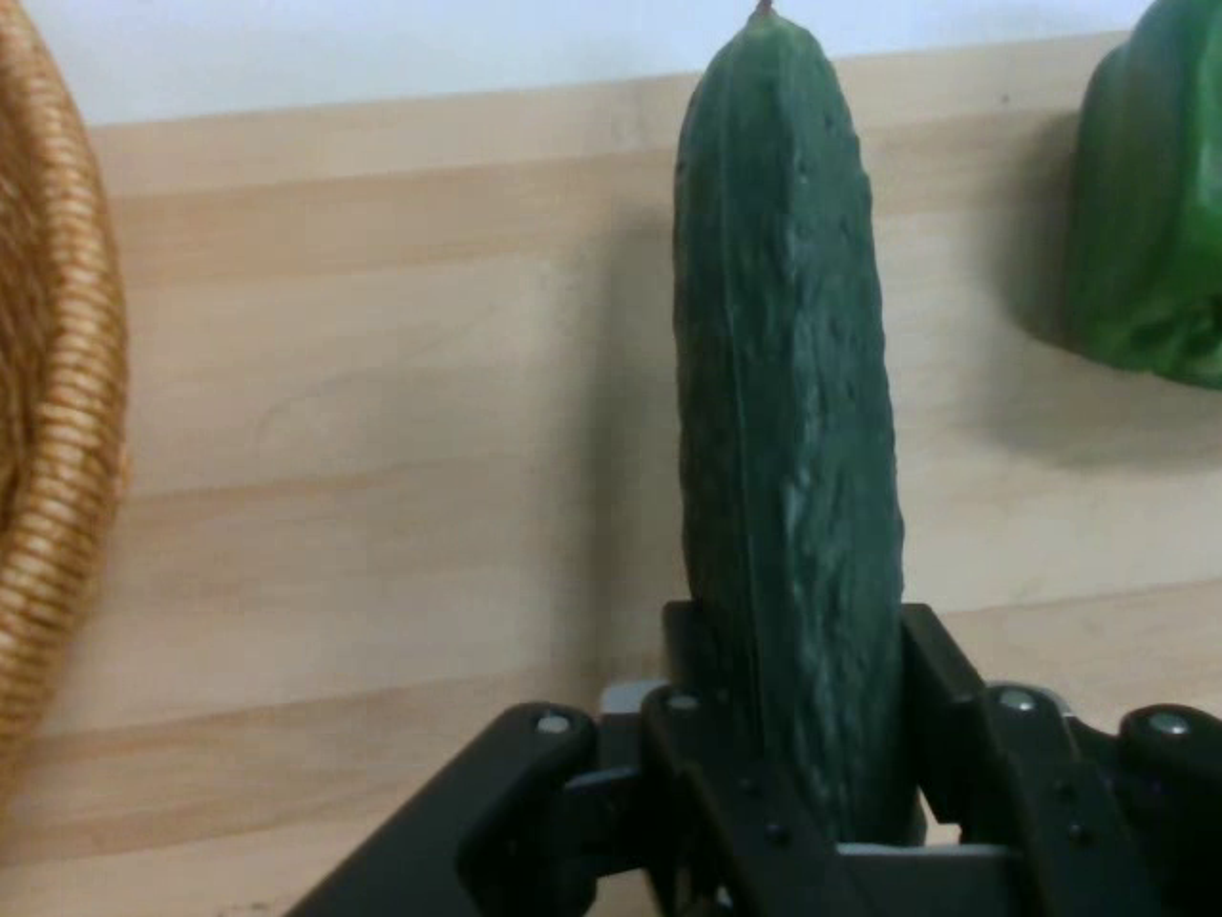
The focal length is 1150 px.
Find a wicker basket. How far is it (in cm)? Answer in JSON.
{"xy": [48, 400], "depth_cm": 17.6}
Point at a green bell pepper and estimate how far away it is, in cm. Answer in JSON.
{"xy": [1154, 193], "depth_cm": 22.9}
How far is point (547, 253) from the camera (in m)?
0.274
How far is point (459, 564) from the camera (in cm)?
25.1
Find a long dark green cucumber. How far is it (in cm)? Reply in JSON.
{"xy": [787, 440], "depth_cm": 16.0}
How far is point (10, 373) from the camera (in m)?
0.240
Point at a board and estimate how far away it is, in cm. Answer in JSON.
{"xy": [382, 480], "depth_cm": 25.5}
